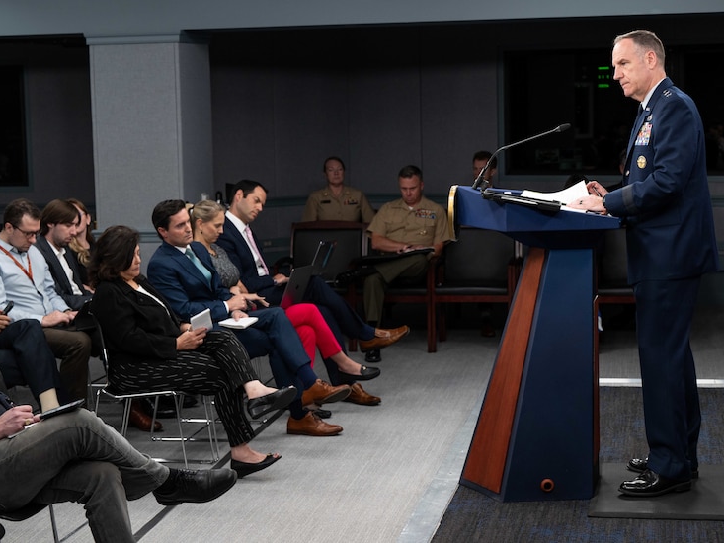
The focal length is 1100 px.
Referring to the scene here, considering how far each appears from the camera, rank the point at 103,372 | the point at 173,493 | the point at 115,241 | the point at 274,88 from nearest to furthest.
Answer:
the point at 173,493, the point at 115,241, the point at 103,372, the point at 274,88

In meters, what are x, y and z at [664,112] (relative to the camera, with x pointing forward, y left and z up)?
(3.96, -1.08, 0.57)

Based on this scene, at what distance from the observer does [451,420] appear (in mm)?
5783

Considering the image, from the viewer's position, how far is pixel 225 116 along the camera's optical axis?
30.1 feet

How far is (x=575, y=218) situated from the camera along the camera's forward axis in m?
4.05

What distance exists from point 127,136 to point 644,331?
4626 mm

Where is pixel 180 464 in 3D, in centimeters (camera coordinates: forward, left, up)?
(507, 83, -89)

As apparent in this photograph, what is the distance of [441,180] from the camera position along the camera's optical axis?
394 inches

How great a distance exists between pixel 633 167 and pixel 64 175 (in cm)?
719

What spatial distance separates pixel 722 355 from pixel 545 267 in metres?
3.43

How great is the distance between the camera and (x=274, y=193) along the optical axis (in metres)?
9.56

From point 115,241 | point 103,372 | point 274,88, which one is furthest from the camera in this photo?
point 274,88

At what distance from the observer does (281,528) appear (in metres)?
4.19

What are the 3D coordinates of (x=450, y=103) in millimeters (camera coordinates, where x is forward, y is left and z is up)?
(9941, -800, 1516)

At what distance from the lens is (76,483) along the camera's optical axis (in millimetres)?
3469

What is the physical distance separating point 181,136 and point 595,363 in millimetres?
4187

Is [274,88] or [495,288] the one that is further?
[274,88]

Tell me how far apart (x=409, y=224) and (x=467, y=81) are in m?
2.24

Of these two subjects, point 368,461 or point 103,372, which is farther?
point 103,372

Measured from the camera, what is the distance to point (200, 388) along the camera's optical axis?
15.9 feet

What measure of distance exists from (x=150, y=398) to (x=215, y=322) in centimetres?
52

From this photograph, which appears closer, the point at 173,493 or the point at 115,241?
the point at 173,493

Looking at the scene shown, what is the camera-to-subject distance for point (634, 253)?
4126mm
